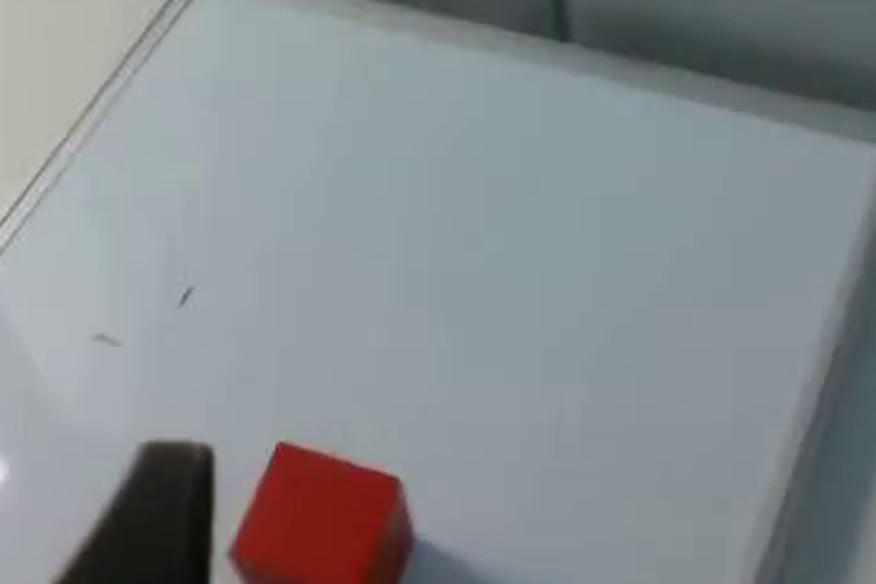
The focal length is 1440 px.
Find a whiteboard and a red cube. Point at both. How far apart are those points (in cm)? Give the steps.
Whiteboard: pixel (537, 278), depth ~ 63.4 cm
Red cube: pixel (319, 551), depth ~ 51.4 cm
Difference across the image ~ 13.2 cm
Depth difference = 63.4 - 51.4 = 12.0 cm
Distance = sqrt(difference across the image**2 + depth difference**2) = sqrt(13.2**2 + 12.0**2) = 17.8 cm
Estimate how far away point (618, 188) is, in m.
0.658
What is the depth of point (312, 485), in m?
0.532
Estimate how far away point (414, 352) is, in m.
0.622
